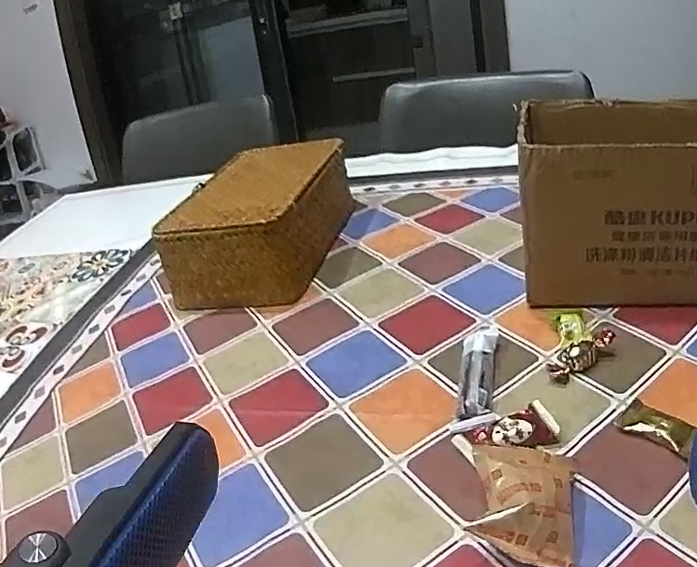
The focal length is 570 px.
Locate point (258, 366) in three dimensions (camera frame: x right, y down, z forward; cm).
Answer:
(-8.1, 7.3, 49.9)

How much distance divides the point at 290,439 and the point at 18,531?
241 mm

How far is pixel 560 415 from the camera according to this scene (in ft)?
1.213

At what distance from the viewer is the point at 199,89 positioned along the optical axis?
6.292 ft

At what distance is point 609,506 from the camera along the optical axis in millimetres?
296

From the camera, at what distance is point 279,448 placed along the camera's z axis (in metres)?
0.406

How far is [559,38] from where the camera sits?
1403 mm

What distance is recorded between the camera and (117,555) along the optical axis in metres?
0.075

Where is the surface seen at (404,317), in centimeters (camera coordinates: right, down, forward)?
(5.0, 3.1, 51.8)

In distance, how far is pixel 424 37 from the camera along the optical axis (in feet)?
5.741

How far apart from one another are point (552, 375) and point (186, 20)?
184.4 cm

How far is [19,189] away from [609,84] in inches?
83.98

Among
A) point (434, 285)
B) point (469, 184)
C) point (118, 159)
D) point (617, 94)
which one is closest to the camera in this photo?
point (434, 285)

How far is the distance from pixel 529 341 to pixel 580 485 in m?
0.155

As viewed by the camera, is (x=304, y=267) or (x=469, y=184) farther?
(x=469, y=184)

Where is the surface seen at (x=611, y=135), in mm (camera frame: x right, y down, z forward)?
(256, -147, 508)

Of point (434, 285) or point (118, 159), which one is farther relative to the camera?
point (118, 159)

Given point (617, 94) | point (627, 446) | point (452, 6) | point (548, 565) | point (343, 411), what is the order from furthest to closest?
point (452, 6) > point (617, 94) > point (343, 411) > point (627, 446) > point (548, 565)

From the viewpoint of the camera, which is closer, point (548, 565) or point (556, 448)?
point (548, 565)

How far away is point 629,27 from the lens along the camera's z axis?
1326 mm

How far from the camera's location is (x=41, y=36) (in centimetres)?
182.8

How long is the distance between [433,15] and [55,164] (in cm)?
158.6

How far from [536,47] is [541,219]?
1224 mm
